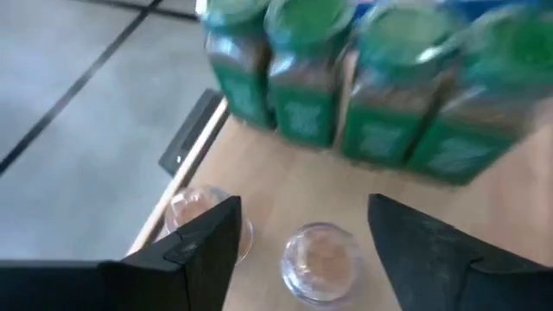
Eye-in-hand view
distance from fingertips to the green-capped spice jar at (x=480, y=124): 9.4 cm
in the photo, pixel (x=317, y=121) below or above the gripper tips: above
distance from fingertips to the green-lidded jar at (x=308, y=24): 8.4 cm
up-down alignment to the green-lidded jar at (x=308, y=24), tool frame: up 6.9 cm
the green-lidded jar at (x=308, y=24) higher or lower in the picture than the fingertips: higher
